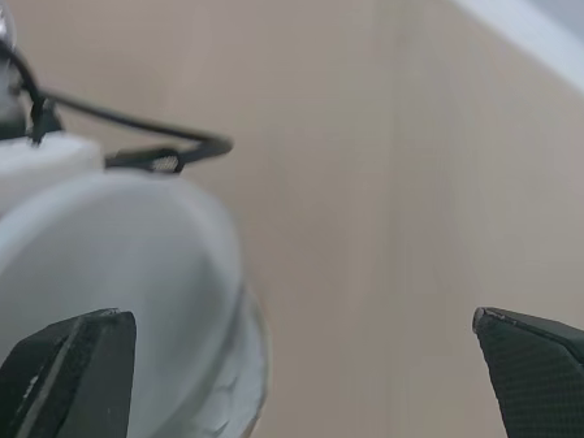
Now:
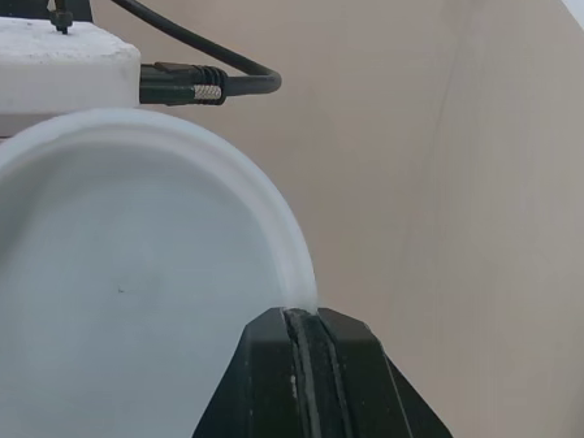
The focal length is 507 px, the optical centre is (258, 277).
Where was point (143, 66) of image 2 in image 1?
[109, 156]
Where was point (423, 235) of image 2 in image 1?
[408, 252]
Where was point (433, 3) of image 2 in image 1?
[365, 49]
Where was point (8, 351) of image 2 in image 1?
hidden
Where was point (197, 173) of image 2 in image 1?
[165, 225]
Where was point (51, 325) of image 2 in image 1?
hidden
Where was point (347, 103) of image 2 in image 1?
[308, 151]
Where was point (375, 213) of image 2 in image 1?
[357, 242]
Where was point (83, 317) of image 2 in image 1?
hidden
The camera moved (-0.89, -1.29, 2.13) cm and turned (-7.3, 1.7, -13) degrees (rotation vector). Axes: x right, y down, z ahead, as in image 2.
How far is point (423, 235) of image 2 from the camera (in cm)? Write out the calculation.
In image 1: (408, 252)
Lens distortion: small
With the camera's turn undone = (408, 252) rotated by (7.3, -1.7, 13) degrees = (402, 221)
Disparity in x = 402 - 423 = -21 px
Pixels from centre = 402 - 258 = 144 px
Depth = (focal length * move right - pixels from centre * move ahead) / disparity = (507 * (-0.89) - 144 * 2.13) / (-21) = (-451.23 - 306.72) / (-21) = -757.95 / (-21) = 36.1 cm
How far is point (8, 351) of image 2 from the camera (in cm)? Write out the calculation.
In image 1: hidden, so can't triangulate
Depth by eye ~ 9.3 cm
